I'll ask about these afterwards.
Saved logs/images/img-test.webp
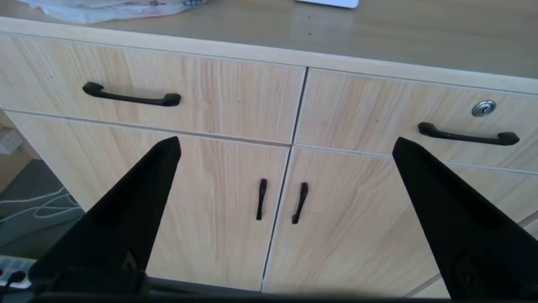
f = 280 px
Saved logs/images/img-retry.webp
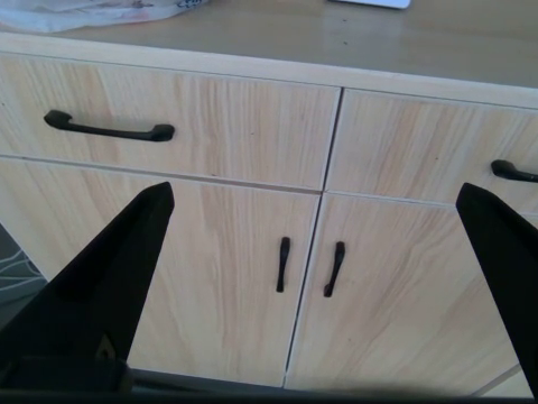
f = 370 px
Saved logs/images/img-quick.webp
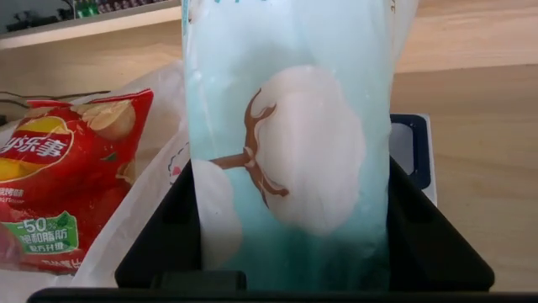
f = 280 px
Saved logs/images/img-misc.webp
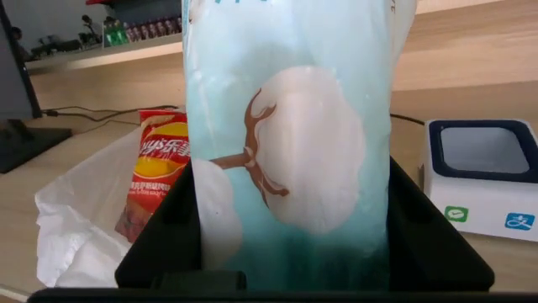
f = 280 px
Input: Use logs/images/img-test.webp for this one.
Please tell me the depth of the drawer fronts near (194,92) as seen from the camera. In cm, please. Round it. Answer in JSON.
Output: {"value_cm": 35}
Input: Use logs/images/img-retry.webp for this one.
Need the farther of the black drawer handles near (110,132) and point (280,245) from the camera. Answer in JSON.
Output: {"value": "point (280,245)"}
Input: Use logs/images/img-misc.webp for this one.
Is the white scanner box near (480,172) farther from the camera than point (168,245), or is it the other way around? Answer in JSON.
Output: {"value": "white scanner box near (480,172)"}
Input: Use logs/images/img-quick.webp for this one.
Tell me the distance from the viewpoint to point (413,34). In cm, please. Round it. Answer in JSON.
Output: {"value_cm": 44}
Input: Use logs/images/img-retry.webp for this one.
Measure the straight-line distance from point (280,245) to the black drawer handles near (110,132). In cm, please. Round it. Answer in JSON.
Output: {"value_cm": 24}
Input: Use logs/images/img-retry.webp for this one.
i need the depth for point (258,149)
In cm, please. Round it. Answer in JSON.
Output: {"value_cm": 37}
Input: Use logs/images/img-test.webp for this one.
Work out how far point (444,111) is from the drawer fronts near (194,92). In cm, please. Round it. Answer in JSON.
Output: {"value_cm": 31}
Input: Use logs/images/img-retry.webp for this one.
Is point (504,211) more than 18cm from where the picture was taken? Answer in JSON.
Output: {"value": false}
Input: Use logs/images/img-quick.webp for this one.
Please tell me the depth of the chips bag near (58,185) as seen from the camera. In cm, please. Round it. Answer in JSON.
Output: {"value_cm": 26}
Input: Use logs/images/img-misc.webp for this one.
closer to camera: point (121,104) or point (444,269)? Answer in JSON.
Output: {"value": "point (444,269)"}
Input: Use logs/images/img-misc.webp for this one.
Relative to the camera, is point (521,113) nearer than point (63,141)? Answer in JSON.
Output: {"value": true}
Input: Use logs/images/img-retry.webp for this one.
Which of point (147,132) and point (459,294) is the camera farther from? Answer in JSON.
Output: {"value": "point (459,294)"}
